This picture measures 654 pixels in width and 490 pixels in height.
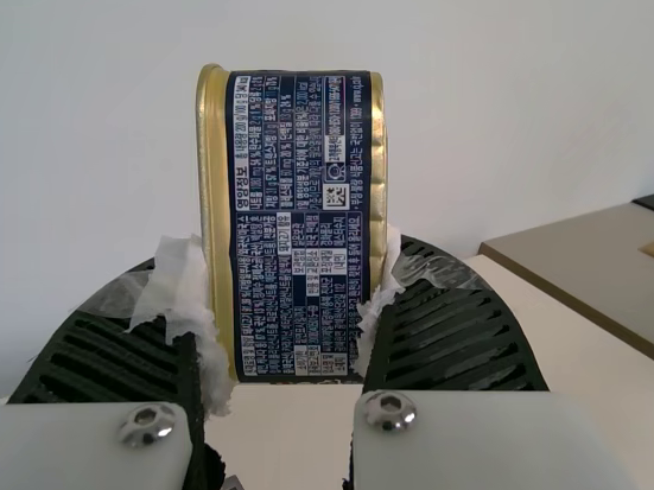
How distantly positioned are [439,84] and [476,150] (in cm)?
16.2

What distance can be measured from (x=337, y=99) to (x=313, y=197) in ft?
0.080

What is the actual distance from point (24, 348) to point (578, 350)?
789mm

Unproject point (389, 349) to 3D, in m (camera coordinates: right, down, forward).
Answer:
(0.012, 0.020, 0.091)

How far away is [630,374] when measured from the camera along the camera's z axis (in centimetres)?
71.5

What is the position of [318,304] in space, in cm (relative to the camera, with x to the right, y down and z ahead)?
(-0.2, 1.5, 11.7)

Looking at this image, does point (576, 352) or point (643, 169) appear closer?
point (576, 352)

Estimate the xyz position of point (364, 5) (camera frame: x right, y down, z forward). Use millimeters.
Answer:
(46, -290, 556)

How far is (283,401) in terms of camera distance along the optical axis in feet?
1.858

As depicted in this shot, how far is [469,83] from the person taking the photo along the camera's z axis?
695 millimetres

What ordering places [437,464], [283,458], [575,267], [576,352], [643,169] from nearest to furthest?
[437,464], [283,458], [576,352], [575,267], [643,169]

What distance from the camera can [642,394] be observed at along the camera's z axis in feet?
2.227

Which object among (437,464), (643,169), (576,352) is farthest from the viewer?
(643,169)

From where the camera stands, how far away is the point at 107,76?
0.455m

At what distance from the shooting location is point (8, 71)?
411mm

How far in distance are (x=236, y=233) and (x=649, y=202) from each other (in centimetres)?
141.7

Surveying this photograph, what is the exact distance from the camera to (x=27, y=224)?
0.476m

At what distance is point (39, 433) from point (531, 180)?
3.198ft

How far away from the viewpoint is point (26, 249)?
486mm

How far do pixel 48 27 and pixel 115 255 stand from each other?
0.804 ft

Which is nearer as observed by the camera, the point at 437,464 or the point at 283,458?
the point at 437,464

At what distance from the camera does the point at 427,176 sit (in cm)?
75.1

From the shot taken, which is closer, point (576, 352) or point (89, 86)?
point (89, 86)
